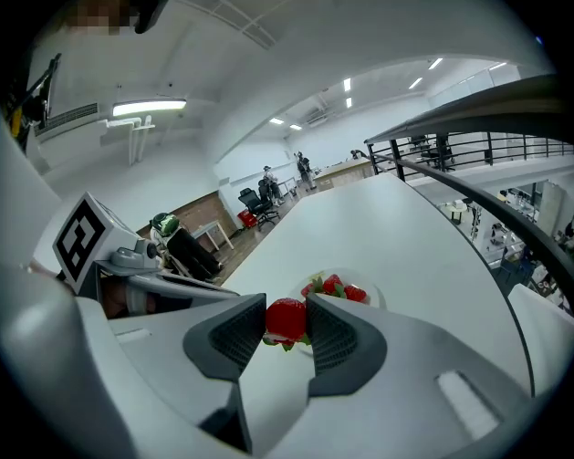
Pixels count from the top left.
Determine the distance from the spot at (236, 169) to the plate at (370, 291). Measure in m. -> About 4.7 meters
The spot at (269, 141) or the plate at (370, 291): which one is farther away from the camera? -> The spot at (269, 141)
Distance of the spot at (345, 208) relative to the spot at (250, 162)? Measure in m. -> About 4.9 meters
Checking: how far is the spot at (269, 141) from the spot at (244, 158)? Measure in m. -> About 2.0 meters
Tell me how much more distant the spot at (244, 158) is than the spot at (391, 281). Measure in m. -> About 4.1 meters
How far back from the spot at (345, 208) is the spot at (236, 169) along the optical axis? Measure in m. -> About 3.5 meters
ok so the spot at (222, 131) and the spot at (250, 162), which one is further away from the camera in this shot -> The spot at (250, 162)
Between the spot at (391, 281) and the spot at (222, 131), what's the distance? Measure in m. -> About 3.9 meters
